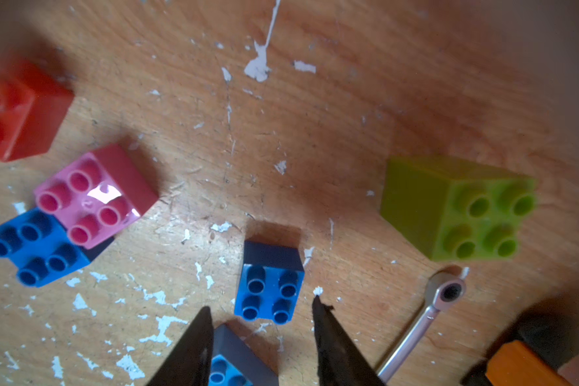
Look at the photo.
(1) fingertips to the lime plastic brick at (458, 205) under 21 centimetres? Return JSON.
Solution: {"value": true}
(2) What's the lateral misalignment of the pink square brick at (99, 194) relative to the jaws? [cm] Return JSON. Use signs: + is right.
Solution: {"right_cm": -7}
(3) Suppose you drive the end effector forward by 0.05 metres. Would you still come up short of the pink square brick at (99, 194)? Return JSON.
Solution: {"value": false}
